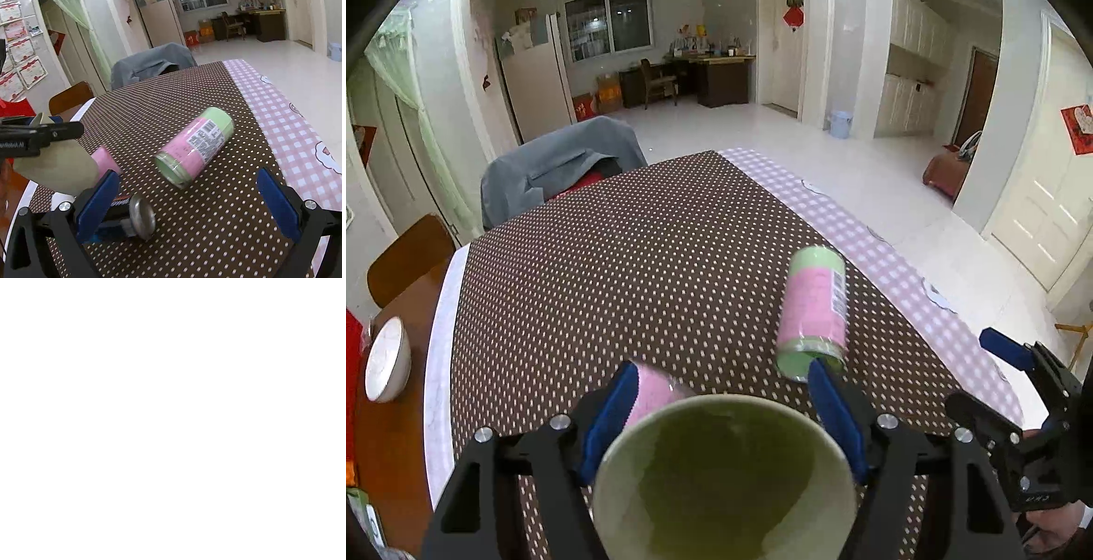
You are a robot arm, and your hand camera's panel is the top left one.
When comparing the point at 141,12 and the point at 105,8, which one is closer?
the point at 105,8

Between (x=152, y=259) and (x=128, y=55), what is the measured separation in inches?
93.95

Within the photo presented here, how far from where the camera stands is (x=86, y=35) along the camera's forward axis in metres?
1.818

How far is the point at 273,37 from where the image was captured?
2718mm

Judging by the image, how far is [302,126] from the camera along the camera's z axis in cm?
25.5

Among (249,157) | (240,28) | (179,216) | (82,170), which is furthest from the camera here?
(240,28)

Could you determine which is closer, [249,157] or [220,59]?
[249,157]

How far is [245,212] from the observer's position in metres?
0.196

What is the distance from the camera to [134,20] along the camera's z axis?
2.537 meters

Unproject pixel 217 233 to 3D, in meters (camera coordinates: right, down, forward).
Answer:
(0.055, 0.122, 0.190)

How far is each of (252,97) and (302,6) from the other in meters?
3.684

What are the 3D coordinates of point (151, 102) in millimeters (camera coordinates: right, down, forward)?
(-62, -113, 522)

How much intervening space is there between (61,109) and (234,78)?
41.72 inches

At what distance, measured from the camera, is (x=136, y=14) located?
2.667 metres

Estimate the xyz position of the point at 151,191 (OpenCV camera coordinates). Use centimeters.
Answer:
(-3.4, 8.7, 27.7)

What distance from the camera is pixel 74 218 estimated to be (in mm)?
70

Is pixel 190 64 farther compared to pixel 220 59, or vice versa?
pixel 220 59

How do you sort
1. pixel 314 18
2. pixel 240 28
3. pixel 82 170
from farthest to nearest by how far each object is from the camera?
1. pixel 240 28
2. pixel 314 18
3. pixel 82 170

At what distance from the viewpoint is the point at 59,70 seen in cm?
129.3

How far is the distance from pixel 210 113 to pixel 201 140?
2.16 inches

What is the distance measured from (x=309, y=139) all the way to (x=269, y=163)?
0.098 meters

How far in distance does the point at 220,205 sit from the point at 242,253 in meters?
0.077

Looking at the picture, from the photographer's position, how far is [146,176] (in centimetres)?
30.6
